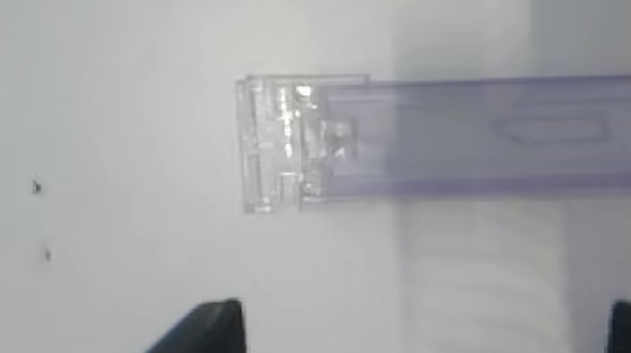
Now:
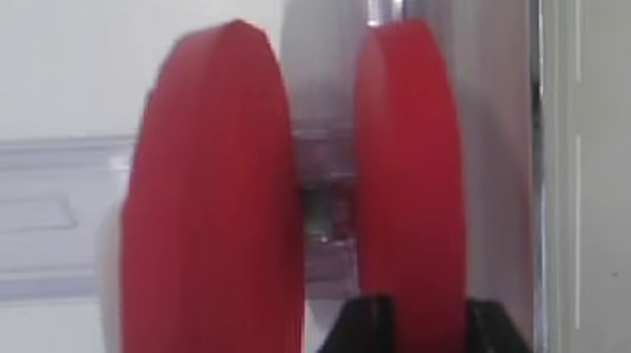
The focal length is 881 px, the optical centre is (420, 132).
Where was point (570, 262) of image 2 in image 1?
out of view
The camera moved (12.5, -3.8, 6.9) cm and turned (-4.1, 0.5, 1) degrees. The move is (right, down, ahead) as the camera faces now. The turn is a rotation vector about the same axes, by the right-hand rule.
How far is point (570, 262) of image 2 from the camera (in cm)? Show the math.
In image 1: out of view, so can't triangulate
Depth by eye ≈ 18.8 cm
